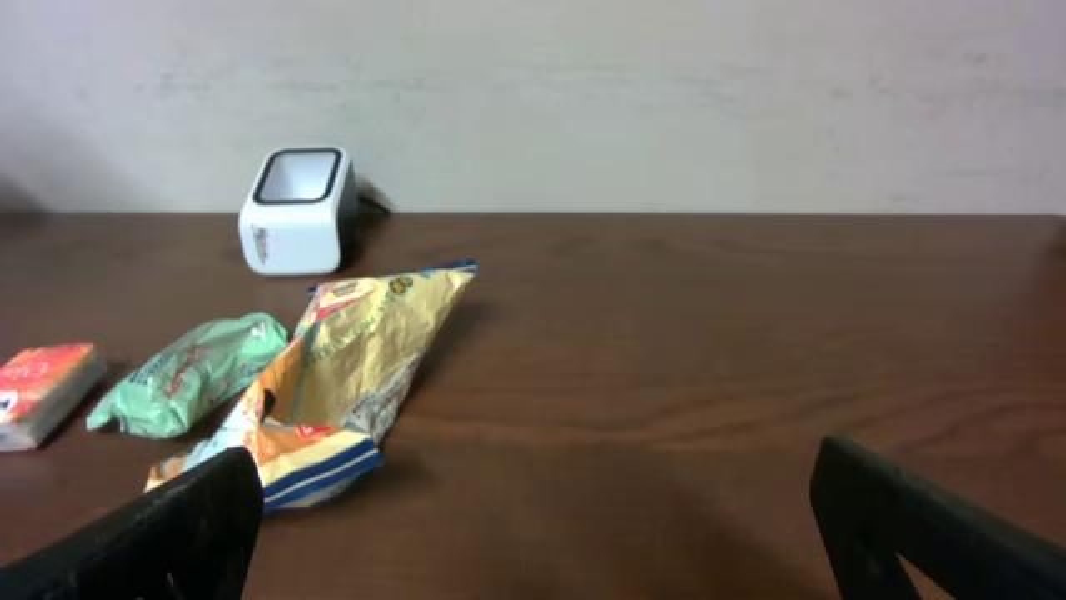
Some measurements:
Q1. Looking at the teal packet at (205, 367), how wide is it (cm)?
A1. Roughly 4.7 cm

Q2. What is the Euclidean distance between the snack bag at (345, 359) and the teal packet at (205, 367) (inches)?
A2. Roughly 3.6 in

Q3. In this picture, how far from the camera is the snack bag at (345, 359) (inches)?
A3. Roughly 13.1 in

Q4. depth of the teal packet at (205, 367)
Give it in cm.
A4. Roughly 33.6 cm

